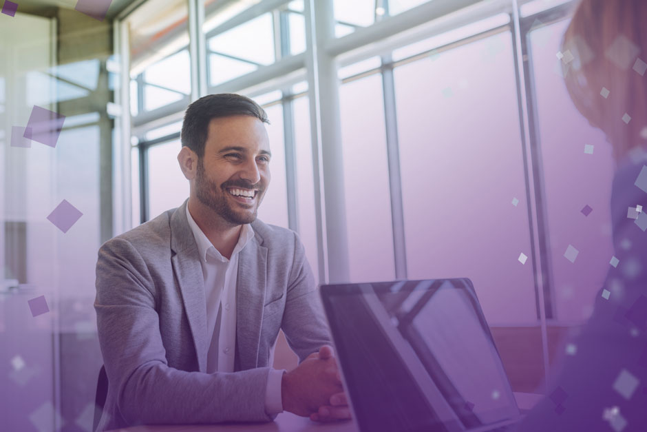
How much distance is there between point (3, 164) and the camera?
3.35 metres

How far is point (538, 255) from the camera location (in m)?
2.68

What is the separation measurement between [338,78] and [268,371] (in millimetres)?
2591

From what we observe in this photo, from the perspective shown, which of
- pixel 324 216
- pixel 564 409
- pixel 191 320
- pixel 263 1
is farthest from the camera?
pixel 263 1

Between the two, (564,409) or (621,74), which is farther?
(621,74)

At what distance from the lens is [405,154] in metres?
3.74

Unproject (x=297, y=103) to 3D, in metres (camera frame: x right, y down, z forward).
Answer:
(-0.23, -1.00, 4.61)

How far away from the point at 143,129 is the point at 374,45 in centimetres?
238

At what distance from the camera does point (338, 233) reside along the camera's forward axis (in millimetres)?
3207

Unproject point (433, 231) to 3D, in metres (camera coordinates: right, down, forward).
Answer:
(0.73, 0.11, 3.46)

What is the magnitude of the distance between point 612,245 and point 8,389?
3.57m

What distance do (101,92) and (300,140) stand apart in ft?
5.54

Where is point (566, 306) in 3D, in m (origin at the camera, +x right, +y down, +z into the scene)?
(1.24, 0.46, 2.67)

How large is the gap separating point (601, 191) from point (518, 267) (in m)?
0.59

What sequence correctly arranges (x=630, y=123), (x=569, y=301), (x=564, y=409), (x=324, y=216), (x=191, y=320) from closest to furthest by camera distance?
(x=564, y=409)
(x=191, y=320)
(x=630, y=123)
(x=569, y=301)
(x=324, y=216)

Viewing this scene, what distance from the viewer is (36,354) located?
3439 mm

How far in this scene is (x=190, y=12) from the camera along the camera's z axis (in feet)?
13.1

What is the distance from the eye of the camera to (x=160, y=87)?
14.0ft

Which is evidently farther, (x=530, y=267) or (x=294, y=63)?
(x=294, y=63)

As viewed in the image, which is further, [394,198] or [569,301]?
[394,198]

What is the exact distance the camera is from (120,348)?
114cm

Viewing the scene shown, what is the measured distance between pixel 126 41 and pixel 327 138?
208 cm

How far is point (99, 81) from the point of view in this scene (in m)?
4.00
